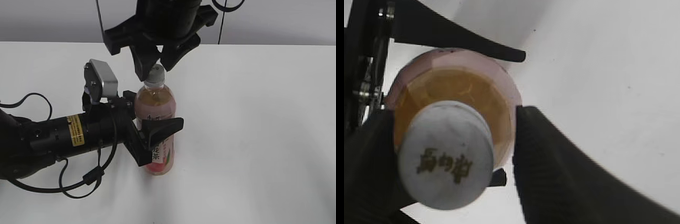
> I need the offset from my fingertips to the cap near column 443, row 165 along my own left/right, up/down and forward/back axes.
Left: 0.3 cm / down: 0.4 cm / back: 0.9 cm
